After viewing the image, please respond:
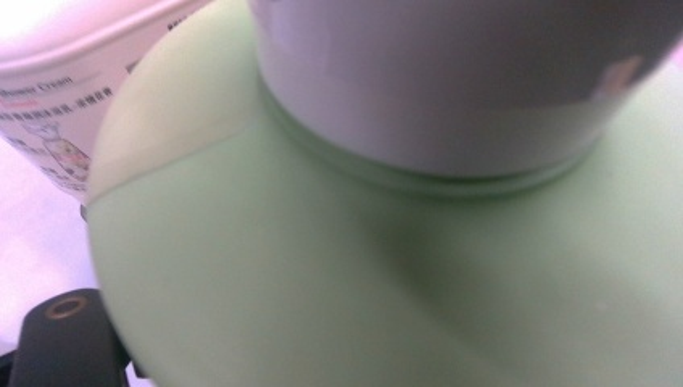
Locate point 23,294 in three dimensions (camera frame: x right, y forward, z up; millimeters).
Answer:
(-198, 218, -63)

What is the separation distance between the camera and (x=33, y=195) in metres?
0.257

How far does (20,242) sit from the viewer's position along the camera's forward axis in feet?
0.777

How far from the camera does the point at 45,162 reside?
10.3 cm

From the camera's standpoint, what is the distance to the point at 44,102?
0.290 feet

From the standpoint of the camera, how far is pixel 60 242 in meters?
0.237

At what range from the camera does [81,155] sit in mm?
85

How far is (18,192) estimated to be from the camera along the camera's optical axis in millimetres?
259

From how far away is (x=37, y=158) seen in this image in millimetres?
102

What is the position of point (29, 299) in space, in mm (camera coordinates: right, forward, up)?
(-193, 216, -66)

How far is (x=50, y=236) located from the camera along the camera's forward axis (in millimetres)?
240

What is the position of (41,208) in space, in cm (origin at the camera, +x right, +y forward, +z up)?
(-21.7, 25.2, -1.1)
